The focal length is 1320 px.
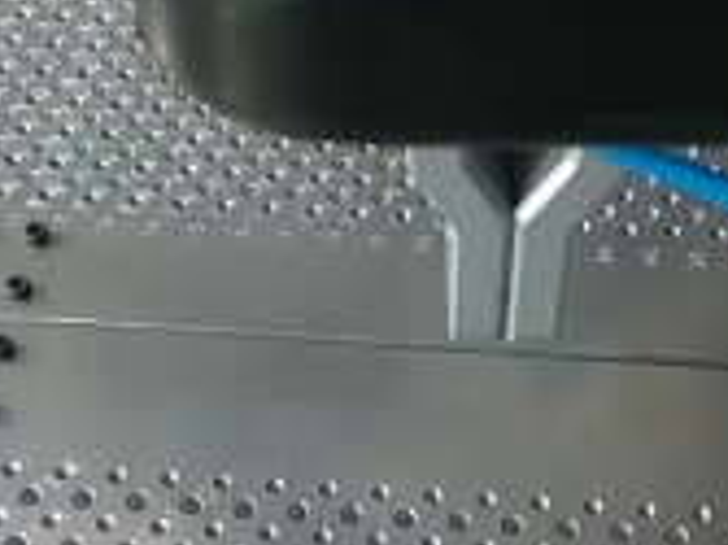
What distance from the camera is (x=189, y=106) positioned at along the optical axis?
63.2 cm

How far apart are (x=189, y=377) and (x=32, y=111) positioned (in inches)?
6.93

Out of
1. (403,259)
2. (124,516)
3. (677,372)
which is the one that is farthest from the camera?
(403,259)

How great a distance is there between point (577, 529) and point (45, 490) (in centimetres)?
19.8

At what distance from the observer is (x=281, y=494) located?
49.9cm

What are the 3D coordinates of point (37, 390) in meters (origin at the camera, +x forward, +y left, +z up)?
(0.529, 0.129, -0.046)

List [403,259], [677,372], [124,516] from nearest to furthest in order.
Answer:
[124,516] → [677,372] → [403,259]

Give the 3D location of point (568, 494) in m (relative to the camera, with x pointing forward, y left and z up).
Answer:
(0.498, -0.077, -0.084)

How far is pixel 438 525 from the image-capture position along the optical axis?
49.1cm

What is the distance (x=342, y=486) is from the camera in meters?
0.501

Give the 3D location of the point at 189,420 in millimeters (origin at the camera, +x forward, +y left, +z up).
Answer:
(520, 68, -58)

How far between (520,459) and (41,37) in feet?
1.083

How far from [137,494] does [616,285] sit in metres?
0.216

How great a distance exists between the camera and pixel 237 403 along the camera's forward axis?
1.722ft

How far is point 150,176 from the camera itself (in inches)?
23.73

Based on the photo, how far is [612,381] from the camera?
0.531m

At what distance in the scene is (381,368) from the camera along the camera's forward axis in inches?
21.09

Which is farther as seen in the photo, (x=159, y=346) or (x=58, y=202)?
(x=58, y=202)

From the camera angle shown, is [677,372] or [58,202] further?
[58,202]

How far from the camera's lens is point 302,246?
1.889 ft

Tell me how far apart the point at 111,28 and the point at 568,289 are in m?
0.272

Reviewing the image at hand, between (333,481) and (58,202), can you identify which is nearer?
(333,481)

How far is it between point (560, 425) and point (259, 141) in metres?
0.201
